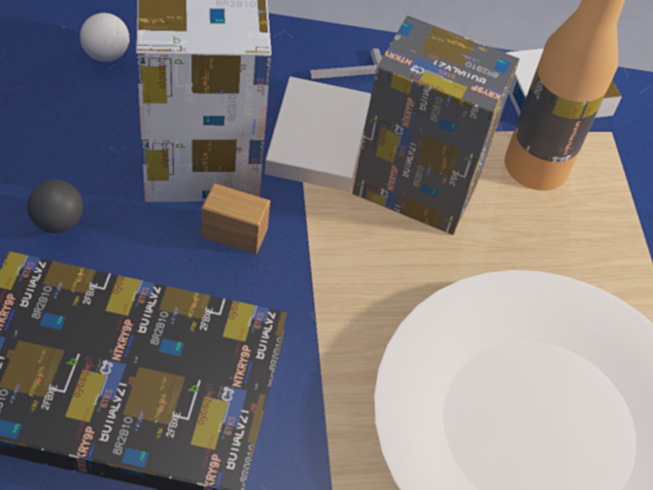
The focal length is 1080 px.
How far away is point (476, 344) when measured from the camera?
33.31 inches

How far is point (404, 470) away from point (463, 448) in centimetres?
5.6

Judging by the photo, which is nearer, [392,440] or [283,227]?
[392,440]

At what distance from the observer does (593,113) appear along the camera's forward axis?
880 mm

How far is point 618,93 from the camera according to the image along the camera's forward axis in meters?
0.994

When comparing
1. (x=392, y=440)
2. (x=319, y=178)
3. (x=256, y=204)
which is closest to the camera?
(x=392, y=440)

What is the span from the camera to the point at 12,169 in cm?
90.7

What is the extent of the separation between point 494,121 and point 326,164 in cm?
16.1

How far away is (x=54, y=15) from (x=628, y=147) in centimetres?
54.7

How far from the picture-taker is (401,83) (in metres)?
0.804

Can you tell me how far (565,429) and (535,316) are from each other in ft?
0.317

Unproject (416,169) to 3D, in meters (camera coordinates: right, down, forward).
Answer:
(0.072, -0.061, 0.869)

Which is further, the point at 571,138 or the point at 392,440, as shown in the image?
the point at 571,138

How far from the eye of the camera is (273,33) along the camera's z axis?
1.032 metres

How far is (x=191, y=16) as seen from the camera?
0.787 metres

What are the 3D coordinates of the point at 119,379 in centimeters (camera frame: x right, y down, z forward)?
(-14.8, 9.6, 77.6)

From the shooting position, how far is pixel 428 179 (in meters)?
0.872
